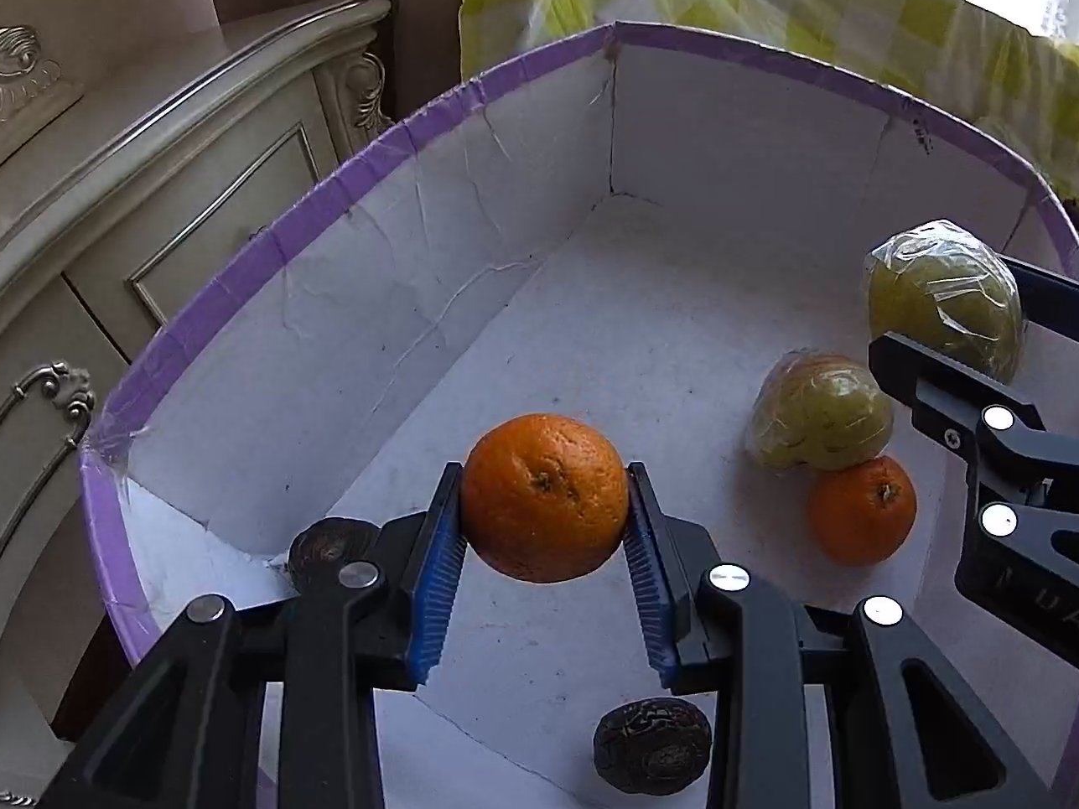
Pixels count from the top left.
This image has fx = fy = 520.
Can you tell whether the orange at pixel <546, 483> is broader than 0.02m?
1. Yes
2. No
1

